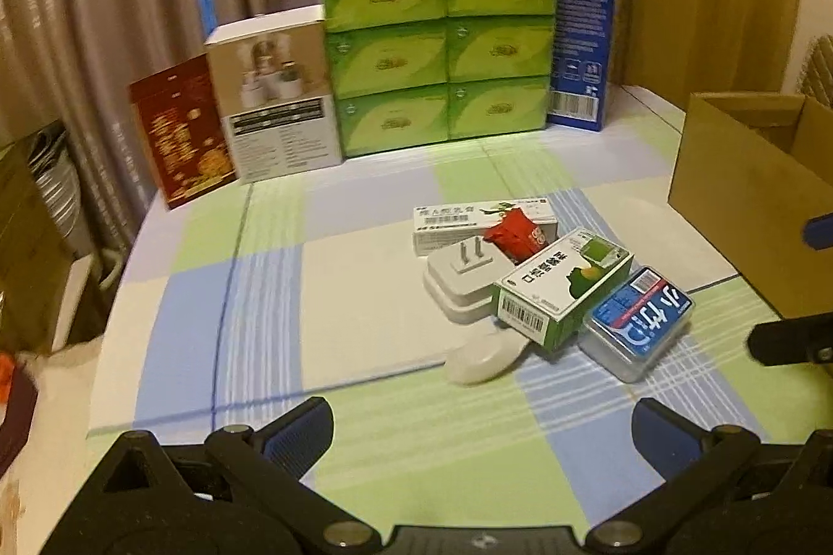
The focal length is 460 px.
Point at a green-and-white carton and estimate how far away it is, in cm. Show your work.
Pixel: (562, 288)
Edges: (533, 257), (590, 312)
Apparent size = sqrt((590 - 533)^2 + (312 - 257)^2) = 79 px
Actual size ≈ 5.9 cm
Depth = focal length * actual size / apparent size = 460 * 5.9 / 79 = 34.4 cm
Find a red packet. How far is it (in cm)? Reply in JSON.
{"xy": [516, 234], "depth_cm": 36.4}
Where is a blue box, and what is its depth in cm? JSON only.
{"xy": [583, 21], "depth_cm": 48.4}
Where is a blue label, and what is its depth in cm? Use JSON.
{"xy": [641, 322], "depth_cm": 30.1}
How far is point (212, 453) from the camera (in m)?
0.078
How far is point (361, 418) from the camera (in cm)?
28.1
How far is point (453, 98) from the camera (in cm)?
50.8
